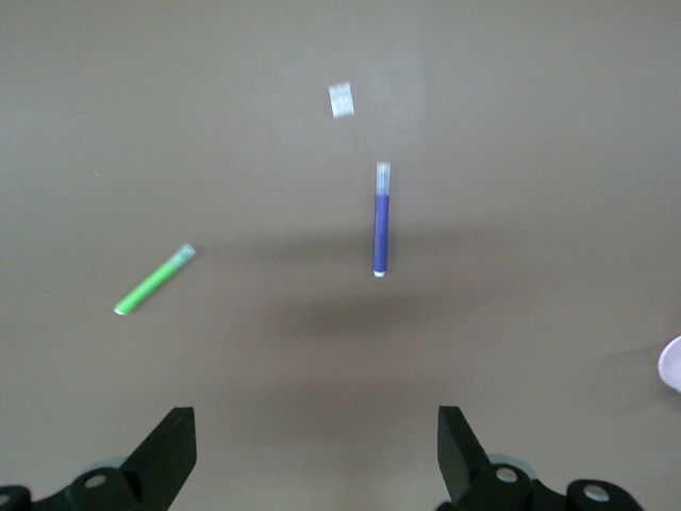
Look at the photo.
Can you tell how far the spot at <241, 227> is from the camera?
0.497m
how far is it the purple pen at <381, 219> to the green pen at <155, 280>
0.288m
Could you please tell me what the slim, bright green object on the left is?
It looks like a marker pen.
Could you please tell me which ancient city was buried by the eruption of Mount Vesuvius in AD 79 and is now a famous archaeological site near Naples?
That city was Pompeii.
What's the depth of the green pen at <155, 280> in this frame?
0.510m
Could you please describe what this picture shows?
Two capped markers, one green and one bluish-purple, lie on a plain greyish surface near a small whitish patch, with a pale rounded object at the right edge and two dark gripper fingers at the bottom.
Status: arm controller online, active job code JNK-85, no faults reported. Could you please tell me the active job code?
The active job code is JNK-85.
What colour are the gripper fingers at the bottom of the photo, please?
The gripper fingers are black.
